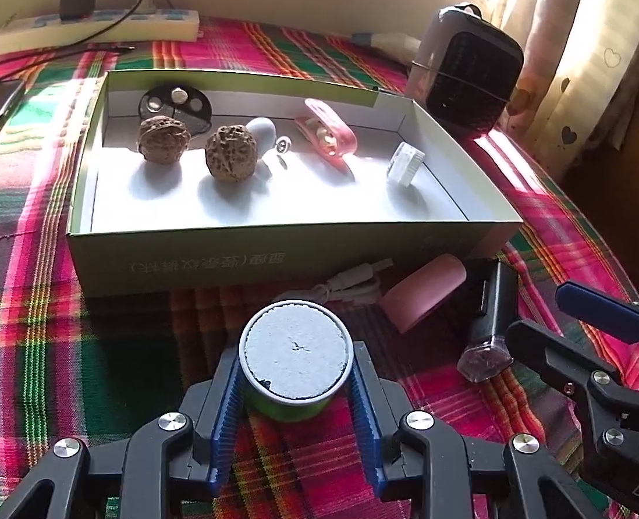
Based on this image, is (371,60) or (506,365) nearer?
(506,365)

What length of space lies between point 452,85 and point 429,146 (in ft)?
0.33

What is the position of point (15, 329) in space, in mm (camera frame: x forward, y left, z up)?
(99, 116, -27)

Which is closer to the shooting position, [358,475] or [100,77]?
[358,475]

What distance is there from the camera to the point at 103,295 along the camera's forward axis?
0.12 metres

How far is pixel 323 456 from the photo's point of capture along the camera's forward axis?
114mm

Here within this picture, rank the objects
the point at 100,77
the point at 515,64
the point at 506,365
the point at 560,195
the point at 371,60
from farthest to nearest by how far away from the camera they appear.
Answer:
the point at 371,60 → the point at 560,195 → the point at 515,64 → the point at 100,77 → the point at 506,365

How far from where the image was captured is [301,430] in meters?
0.12

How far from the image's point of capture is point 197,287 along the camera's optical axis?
0.452ft

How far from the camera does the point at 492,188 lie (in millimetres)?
222

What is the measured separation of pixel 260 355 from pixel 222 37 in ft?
1.39

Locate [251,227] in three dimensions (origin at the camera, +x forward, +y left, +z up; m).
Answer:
(0.121, 0.023, 0.011)

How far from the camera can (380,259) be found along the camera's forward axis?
16.7cm

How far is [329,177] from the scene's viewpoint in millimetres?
221

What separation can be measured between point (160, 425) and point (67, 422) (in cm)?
5.3

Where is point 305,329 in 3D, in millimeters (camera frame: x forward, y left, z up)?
(107, 4, -21)

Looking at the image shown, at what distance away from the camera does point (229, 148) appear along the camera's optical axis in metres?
0.17

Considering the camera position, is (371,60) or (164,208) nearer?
(164,208)

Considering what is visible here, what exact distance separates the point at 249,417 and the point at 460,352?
0.11 meters

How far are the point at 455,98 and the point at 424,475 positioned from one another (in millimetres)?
351

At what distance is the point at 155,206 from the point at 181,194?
0.054 ft

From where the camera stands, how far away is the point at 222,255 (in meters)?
0.13

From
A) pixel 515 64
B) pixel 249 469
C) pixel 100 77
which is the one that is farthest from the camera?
pixel 515 64
